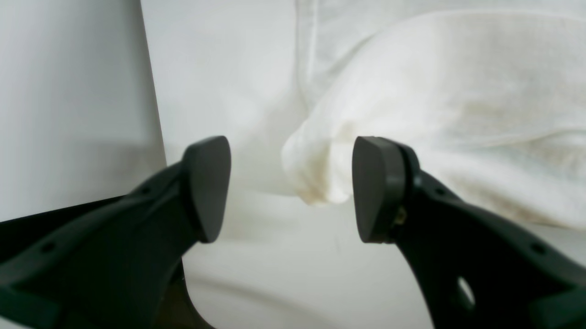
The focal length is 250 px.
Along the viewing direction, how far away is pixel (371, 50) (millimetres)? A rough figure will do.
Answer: 173 millimeters.
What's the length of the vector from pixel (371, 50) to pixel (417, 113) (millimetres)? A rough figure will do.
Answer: 55 millimeters.
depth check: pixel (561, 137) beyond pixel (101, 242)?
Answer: Yes.
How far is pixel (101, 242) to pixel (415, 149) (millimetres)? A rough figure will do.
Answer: 168 millimeters.
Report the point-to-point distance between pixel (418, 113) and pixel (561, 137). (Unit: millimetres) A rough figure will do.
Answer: 72 millimeters.
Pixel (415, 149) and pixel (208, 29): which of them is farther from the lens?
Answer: Pixel (208, 29).
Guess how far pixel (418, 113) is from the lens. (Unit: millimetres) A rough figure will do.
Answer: 163 millimeters.
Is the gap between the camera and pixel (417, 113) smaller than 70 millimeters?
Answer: No.
